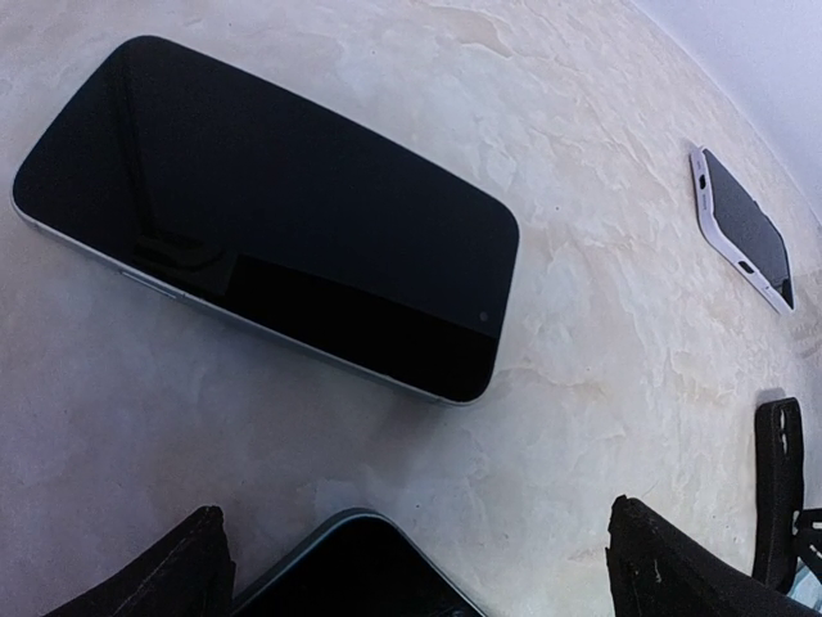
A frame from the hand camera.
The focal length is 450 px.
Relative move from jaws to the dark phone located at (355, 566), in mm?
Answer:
left by 16, down by 21, forward by 4
